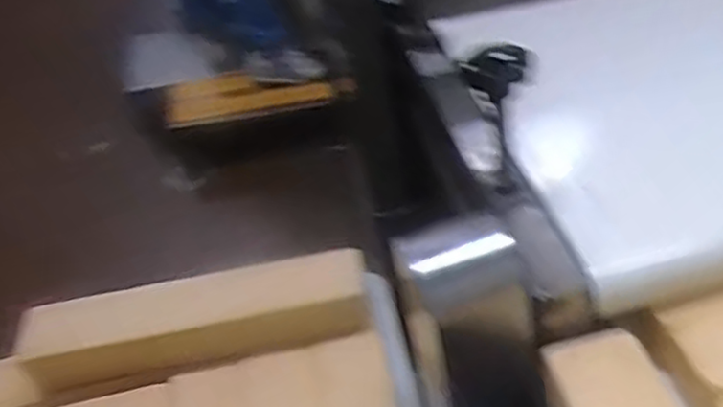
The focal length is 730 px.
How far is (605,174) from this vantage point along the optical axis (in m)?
1.039

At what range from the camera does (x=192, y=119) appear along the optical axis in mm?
2439

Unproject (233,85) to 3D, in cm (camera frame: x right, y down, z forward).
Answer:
(-38.9, -36.5, 244.2)

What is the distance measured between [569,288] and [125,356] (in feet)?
1.610

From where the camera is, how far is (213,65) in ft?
8.517

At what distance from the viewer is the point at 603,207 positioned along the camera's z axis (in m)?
1.058

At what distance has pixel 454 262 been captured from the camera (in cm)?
54.0

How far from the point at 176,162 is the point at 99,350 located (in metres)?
1.717

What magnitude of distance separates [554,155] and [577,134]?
45 millimetres

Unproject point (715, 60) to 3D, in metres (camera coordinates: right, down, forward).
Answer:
(0.490, -0.200, 0.965)

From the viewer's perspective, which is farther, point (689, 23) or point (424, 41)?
point (689, 23)

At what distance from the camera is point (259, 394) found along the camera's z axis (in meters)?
0.794

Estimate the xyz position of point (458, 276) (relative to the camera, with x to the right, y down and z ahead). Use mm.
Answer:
(72, 54, 535)

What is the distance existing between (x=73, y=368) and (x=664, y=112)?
810 mm

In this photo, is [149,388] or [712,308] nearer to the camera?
[712,308]

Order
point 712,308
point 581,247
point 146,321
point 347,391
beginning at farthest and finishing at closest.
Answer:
point 581,247
point 146,321
point 347,391
point 712,308

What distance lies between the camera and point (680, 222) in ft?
3.478

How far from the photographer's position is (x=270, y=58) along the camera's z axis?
2415 mm

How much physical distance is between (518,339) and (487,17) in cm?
50.7

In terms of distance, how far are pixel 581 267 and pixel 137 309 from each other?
521mm

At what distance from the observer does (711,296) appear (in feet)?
1.821

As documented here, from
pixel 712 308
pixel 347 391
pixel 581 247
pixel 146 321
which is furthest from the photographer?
pixel 581 247

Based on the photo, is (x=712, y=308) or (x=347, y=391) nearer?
(x=712, y=308)
